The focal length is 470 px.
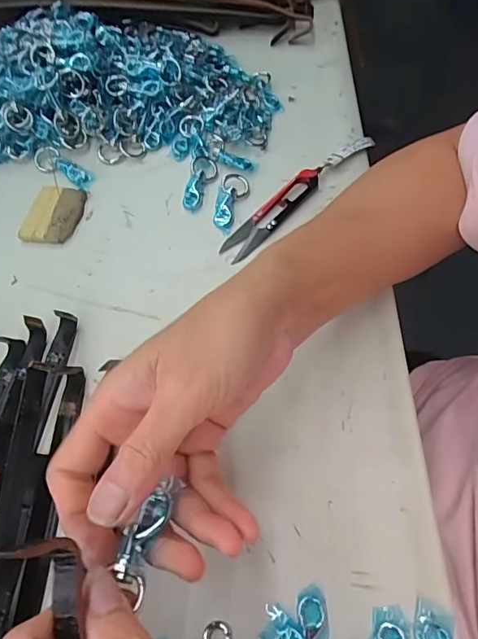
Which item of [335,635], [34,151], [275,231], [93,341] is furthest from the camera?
[34,151]

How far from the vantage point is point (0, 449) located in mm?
280

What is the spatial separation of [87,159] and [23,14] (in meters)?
0.196

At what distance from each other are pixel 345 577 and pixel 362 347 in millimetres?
135

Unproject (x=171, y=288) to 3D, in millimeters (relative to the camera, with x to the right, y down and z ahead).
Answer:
(-50, -23, 345)

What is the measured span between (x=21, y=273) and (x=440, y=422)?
34.6cm

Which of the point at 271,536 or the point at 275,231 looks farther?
the point at 275,231

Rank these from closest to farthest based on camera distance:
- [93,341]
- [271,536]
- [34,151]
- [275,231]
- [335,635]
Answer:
[335,635], [271,536], [93,341], [275,231], [34,151]

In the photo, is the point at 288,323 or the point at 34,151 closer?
the point at 288,323

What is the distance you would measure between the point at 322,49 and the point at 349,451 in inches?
16.00

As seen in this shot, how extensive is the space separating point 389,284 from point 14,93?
34.3 cm

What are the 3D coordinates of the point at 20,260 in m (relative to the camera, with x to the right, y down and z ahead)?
(-0.164, -0.045, 0.355)

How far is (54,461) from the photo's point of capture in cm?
21.0

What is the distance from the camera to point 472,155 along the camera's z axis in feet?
0.985

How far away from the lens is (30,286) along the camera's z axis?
34.6 cm

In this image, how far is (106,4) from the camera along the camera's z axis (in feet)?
1.593

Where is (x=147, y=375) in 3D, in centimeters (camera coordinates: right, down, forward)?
(-4.0, 2.5, 20.8)

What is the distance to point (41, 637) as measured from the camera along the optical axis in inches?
6.35

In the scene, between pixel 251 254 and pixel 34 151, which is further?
pixel 34 151

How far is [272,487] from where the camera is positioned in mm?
269

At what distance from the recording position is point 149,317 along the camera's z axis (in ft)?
1.089

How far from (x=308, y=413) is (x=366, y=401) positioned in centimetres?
3.8

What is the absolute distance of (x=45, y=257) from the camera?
355 millimetres
